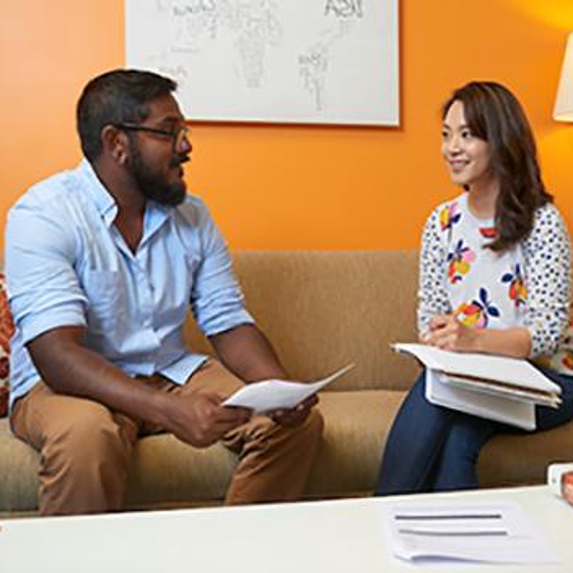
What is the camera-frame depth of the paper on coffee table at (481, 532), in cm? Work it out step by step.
Edges: (389, 541), (549, 542)
Real span across the line of sight: about 19.7 cm
Apparent span = sqrt((549 - 389)^2 + (542 - 541)^2) = 160 px
Focal length: about 850 px
Distance = focal length * real span / apparent span = 850 * 19.7 / 160 = 104.7 cm
